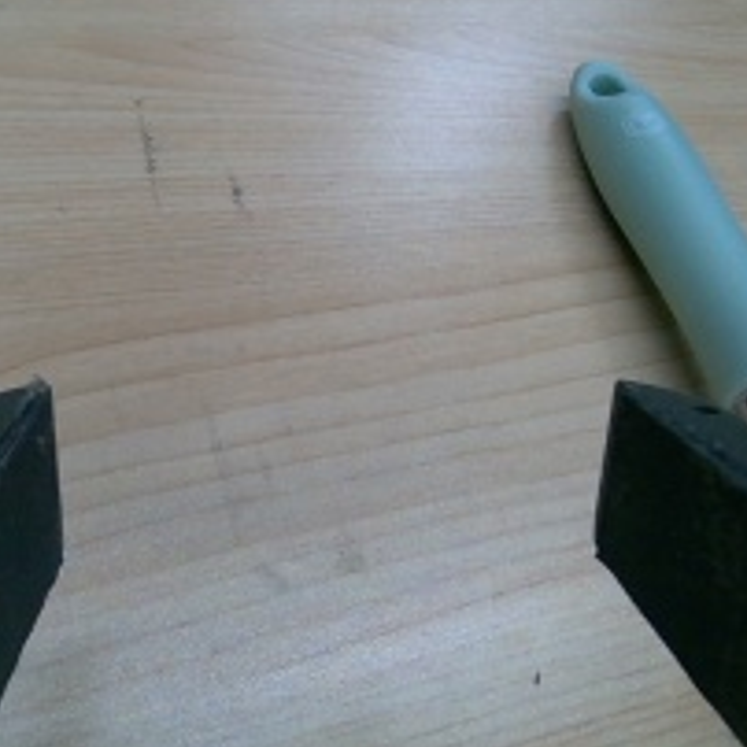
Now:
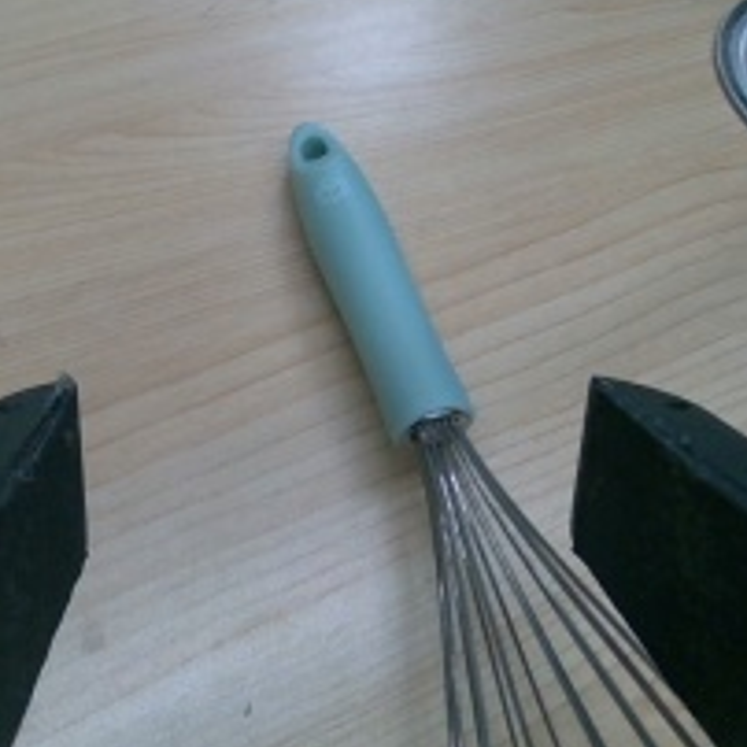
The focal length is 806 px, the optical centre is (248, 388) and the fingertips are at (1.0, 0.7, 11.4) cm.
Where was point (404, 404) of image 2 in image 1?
[745, 358]
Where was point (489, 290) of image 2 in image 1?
out of view
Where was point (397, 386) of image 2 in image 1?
[733, 337]
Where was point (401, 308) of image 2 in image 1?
[735, 255]
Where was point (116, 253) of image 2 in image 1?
[375, 152]
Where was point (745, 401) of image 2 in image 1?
out of view
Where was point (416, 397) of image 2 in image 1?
out of view
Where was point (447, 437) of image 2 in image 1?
out of view
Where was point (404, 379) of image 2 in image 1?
[744, 329]
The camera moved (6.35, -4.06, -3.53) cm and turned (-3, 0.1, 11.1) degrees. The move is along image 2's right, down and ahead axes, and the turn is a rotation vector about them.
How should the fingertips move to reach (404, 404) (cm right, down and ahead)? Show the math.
In image 1: (745, 358)
Lens distortion: small
With the camera's turn undone = (745, 358) rotated by (3, -0.1, -11.1) degrees = (727, 220)
Shift in x = 727 - 404 = 323 px
Pixels from centre = 727 - 248 = 479 px
Depth = (focal length * move right - pixels from centre * move ahead) / shift = (806 * 6.35 - 479 * (-3.53)) / 323 = (5118.1 - (-1690.87)) / 323 = 6808.97 / 323 = 21.1 cm
Right of the camera = (x - centre x) * depth / focal length = (404 - 248) * 21.1 / 806 = 4.1 cm
Down from the camera = (y - centre y) * depth / focal length = (404 - 388) * 21.1 / 806 = 0.4 cm
From the fingertips = (right, down, depth) - fingertips = (4.1, 0.4, 21.1) - (1.0, 0.7, 11.4) = (3.1, -0.3, 9.7) cm
Between the fingers? no
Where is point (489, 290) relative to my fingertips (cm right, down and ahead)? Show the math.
In image 1: out of view, so can't triangulate
Depth by eye ~ 25.7 cm
Right of the camera = (x - centre x) * depth / focal length = (489 - 248) * 25.7 / 806 = 7.7 cm
Down from the camera = (y - centre y) * depth / focal length = (290 - 388) * 25.7 / 806 = -3.1 cm
From the fingertips = (right, down, depth) - fingertips = (7.7, -3.1, 25.7) - (1.0, 0.7, 11.4) = (6.7, -3.8, 14.3) cm
Between the fingers? no
